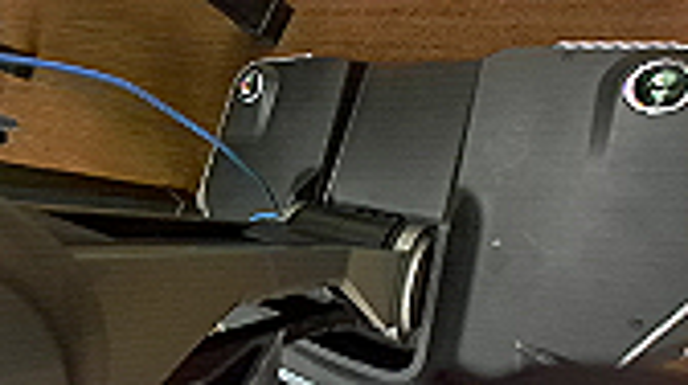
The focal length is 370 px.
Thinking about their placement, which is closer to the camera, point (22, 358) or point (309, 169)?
point (22, 358)

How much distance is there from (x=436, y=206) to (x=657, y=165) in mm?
222

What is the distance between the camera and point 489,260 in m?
0.401

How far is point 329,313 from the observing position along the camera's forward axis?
0.305 metres

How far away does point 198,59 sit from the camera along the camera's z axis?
44.48 inches

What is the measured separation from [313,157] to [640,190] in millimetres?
384

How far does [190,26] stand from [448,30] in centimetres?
85.0

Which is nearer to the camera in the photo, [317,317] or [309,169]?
[317,317]

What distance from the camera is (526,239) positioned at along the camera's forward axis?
39.4cm

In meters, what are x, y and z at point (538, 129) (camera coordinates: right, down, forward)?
(0.217, -0.071, 0.412)

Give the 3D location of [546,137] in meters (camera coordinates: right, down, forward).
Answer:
(0.223, -0.061, 0.407)

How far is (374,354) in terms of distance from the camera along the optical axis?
42.7 cm

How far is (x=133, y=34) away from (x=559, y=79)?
1312 millimetres

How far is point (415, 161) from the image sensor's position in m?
0.504

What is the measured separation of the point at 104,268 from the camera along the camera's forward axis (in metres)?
0.126

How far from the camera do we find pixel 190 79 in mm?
1090

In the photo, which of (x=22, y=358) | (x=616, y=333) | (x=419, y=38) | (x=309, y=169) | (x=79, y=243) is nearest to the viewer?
(x=22, y=358)

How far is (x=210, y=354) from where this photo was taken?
21.0 cm

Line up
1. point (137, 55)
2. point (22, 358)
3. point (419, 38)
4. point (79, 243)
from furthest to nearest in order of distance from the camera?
point (137, 55) → point (419, 38) → point (79, 243) → point (22, 358)

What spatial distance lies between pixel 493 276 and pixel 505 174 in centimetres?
11.5

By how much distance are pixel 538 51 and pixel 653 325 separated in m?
0.306

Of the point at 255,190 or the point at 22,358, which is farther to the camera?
the point at 255,190

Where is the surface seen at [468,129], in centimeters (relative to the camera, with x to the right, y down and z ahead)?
(15.1, -7.7, 44.7)
